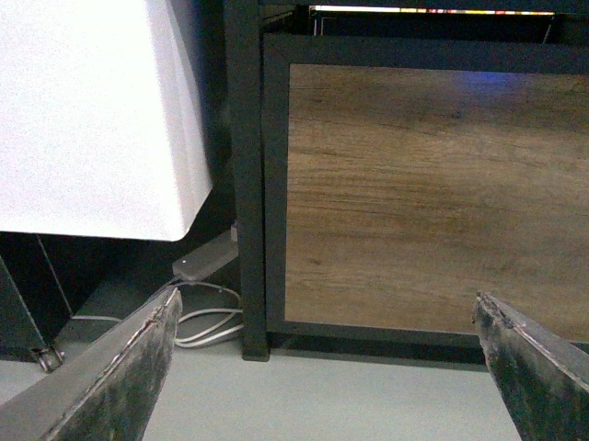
**Distance of the black corner post located at 244,184 relative to pixel 332,267? I need it in meters. Digits only.**
0.181

**Please compute the straight-line distance between pixel 532,417 and pixel 517,176. I need it in meters. Digits only.**
0.429

**Work out how far the black corner post located at 244,184 is from the camera's viewpoint. I need it in meters. Digits only.**
0.477

**Which one is more distant from the lens: pixel 332,267 or pixel 532,417?**
pixel 332,267

